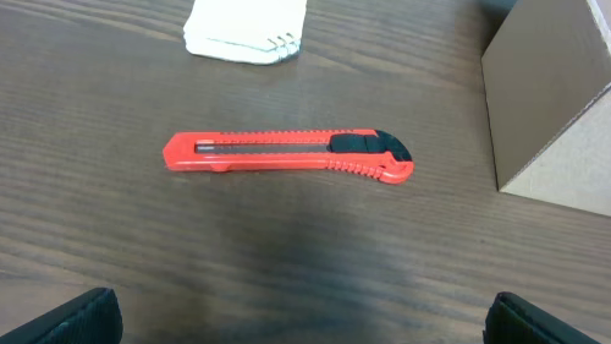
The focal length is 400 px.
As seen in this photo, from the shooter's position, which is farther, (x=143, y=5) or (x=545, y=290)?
(x=143, y=5)

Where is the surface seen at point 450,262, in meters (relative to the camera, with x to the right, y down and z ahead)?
(0.080, 0.050, 0.221)

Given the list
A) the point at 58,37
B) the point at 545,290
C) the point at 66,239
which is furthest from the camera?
the point at 58,37

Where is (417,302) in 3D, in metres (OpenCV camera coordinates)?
(0.058, 0.068, 0.205)

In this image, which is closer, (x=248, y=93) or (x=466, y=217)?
(x=466, y=217)

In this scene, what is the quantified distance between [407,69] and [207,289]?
21.9cm

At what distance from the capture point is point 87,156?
224 mm

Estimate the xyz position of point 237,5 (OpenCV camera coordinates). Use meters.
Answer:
(-0.049, -0.121, 0.287)

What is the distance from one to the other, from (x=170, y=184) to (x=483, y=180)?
194 millimetres

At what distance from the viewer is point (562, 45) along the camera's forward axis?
0.727 feet

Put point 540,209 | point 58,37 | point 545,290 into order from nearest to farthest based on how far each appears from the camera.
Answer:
point 545,290
point 540,209
point 58,37

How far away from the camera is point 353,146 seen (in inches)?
9.51

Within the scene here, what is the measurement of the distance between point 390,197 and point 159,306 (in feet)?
0.457

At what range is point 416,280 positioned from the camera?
212mm

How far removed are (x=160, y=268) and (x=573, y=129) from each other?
0.723 ft

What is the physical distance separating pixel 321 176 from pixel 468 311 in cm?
10.8

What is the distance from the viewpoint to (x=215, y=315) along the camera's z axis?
0.187 metres

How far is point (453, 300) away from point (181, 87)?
21.0 centimetres

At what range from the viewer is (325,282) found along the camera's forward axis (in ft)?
0.669

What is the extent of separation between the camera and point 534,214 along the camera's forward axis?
0.247 m

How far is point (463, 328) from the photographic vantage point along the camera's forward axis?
201 mm

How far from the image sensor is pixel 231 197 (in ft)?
0.731

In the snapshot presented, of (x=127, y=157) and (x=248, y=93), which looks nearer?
(x=127, y=157)
